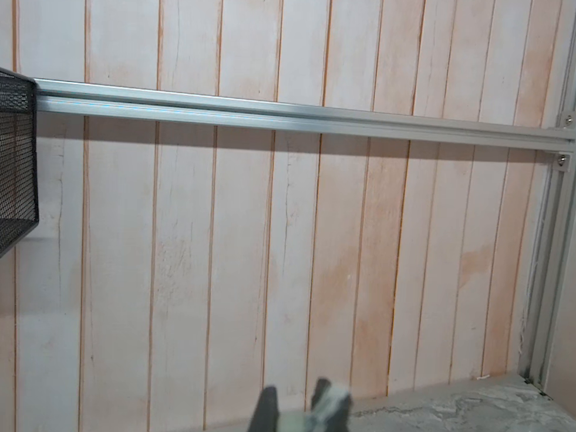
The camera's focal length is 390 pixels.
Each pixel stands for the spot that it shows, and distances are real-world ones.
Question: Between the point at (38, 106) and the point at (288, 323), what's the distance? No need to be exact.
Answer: 0.37m

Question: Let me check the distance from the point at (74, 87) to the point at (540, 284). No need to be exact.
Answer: 0.71m

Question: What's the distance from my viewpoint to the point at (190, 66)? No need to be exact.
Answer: 0.44m

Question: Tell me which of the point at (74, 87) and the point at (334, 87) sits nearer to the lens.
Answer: The point at (74, 87)

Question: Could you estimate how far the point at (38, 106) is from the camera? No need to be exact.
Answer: 0.37m

